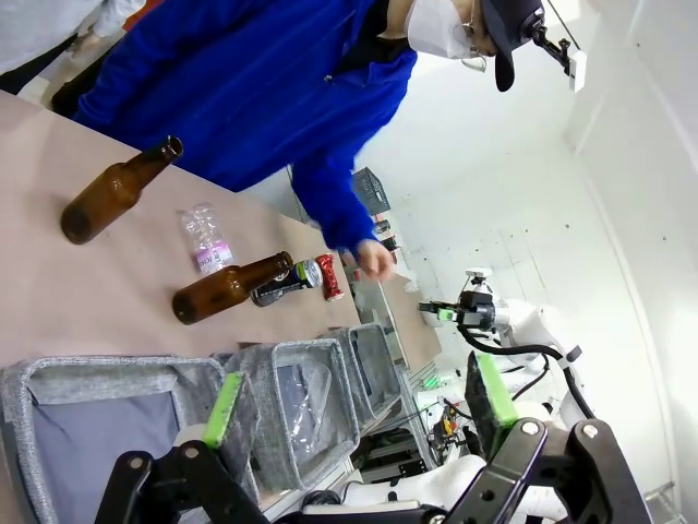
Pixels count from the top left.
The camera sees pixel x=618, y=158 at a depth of 2.52 meters.
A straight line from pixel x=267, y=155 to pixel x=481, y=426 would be 0.72 meters long.
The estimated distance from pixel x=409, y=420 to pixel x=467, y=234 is 2.08 meters.
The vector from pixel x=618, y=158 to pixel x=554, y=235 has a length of 0.95 meters.
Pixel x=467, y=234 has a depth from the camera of 3.52 meters.
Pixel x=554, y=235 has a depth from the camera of 3.23 meters.
